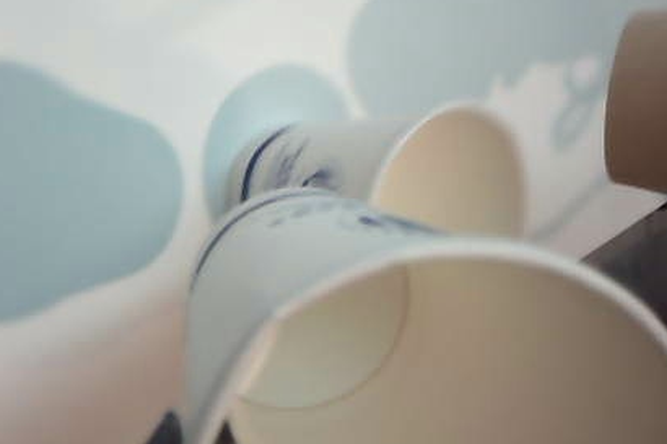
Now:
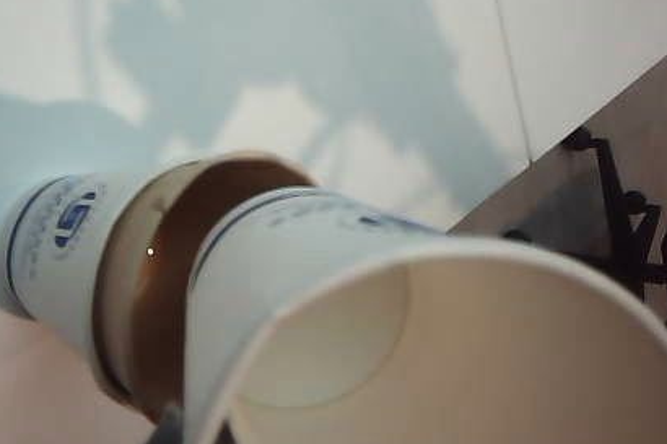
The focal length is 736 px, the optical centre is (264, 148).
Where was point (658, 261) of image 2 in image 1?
out of view
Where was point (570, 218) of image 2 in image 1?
[643, 278]
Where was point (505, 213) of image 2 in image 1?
hidden
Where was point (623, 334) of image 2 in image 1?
on the gripper
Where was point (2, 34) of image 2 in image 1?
out of view
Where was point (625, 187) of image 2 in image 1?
out of view
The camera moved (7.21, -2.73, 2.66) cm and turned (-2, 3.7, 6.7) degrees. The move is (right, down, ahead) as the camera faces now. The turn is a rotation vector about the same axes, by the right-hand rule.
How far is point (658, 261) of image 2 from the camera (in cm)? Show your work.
Match in image 1: out of view, so can't triangulate
Depth by eye: about 200.1 cm
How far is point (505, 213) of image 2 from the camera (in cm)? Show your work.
Match in image 1: hidden, so can't triangulate
Depth by eye: about 176.5 cm
